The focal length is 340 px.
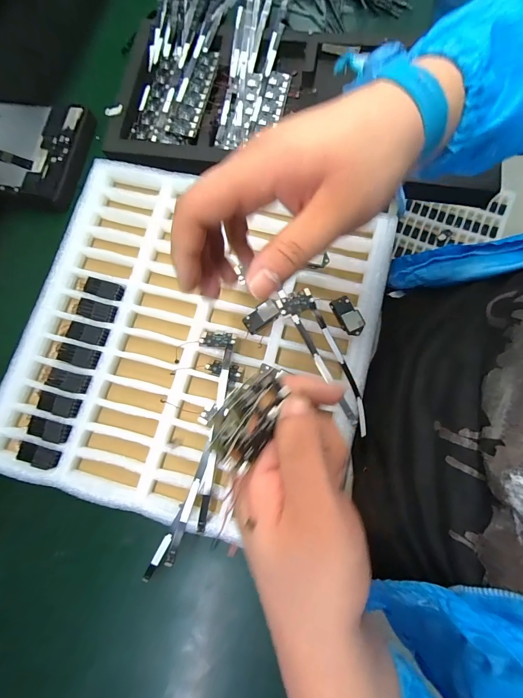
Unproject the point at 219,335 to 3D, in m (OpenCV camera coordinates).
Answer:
(-0.042, -0.014, 0.343)

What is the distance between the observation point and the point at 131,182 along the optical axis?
1.274 feet

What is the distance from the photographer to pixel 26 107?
1.508ft

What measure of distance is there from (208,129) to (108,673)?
1.948 feet

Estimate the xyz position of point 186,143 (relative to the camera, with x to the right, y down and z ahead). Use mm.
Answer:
(-95, -259, 431)

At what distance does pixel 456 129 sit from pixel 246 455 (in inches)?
8.36

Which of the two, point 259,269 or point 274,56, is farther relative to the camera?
point 274,56

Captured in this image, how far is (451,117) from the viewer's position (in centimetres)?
18.6

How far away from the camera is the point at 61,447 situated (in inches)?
12.76

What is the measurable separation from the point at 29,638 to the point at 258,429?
35.9 centimetres

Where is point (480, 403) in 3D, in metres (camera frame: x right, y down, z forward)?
(0.150, 0.038, 0.235)

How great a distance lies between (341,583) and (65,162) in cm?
54.3

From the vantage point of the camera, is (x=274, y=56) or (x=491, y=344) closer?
(x=491, y=344)

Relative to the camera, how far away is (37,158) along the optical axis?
448 millimetres

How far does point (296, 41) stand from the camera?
1.513 ft

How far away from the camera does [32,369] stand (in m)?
0.348

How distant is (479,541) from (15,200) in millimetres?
601

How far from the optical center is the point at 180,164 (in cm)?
42.6

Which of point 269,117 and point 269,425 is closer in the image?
point 269,425

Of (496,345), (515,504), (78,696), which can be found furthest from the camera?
(78,696)

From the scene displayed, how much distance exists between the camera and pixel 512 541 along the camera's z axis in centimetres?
19.8

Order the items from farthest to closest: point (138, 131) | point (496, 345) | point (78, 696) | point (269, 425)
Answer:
1. point (138, 131)
2. point (78, 696)
3. point (496, 345)
4. point (269, 425)

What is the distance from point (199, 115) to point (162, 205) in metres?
0.155
